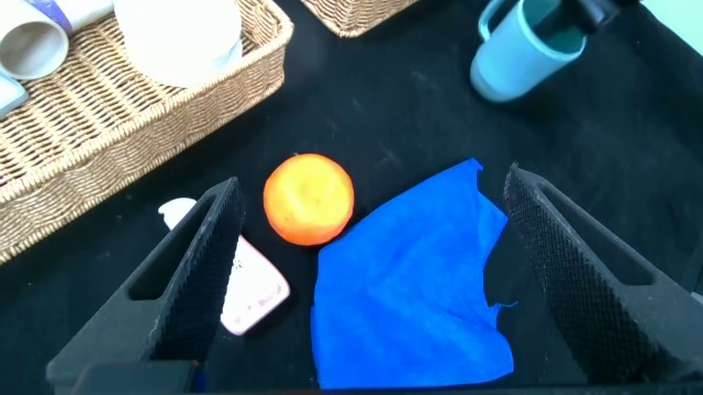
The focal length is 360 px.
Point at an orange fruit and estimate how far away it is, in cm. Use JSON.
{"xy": [309, 190], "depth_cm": 27.2}
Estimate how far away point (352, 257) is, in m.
0.28
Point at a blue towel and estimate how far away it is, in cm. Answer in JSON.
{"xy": [406, 334], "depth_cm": 26.9}
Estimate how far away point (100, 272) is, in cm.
26.2
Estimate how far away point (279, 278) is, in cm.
26.6
